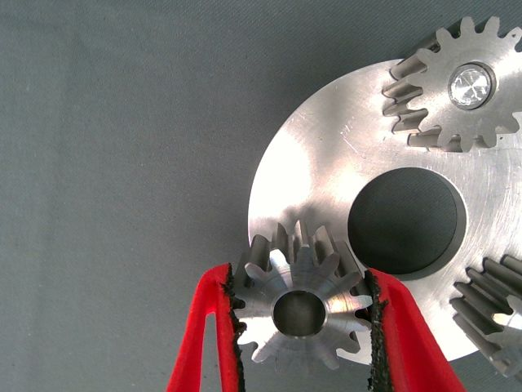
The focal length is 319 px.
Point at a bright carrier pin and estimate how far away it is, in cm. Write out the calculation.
Position in the image: (471, 85)
Edges: (453, 102), (485, 70)
Span in pixels = √((485 − 453)² + (102 − 70)²) = 45 px
True span ≈ 1.5 cm
Depth = focal length × true span / span in pixels = 319 × 1.5 / 45 = 10.6 cm
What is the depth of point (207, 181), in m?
0.14
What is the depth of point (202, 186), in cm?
14.3
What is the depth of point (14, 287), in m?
0.16
